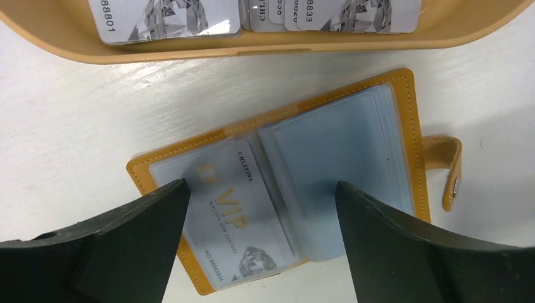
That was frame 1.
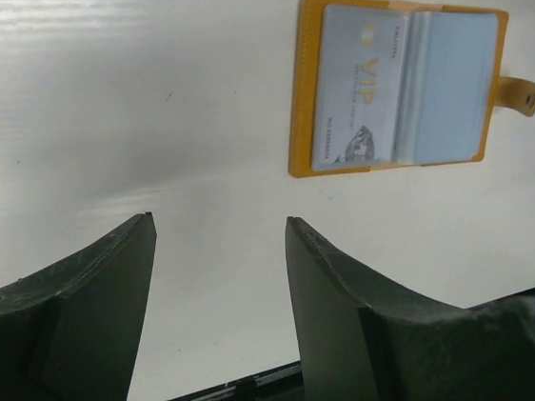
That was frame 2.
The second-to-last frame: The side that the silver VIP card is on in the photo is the left.
